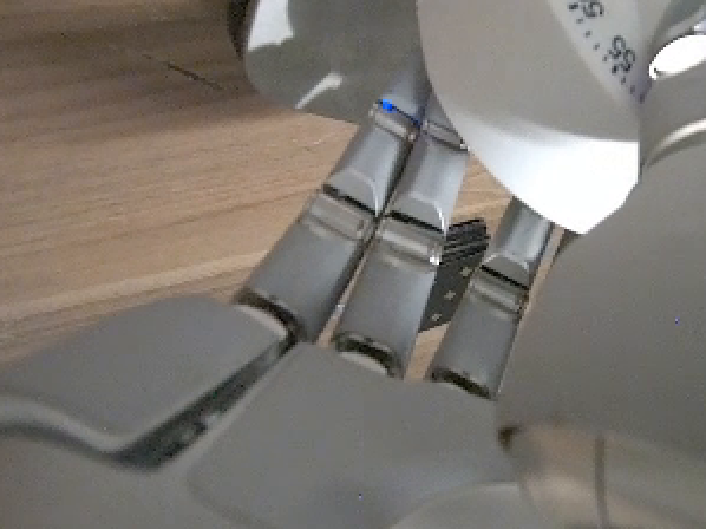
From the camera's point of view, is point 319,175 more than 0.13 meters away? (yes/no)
yes
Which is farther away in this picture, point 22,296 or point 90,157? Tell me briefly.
The farther one is point 22,296.
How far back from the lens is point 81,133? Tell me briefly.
Somewhere near 0.232 meters.
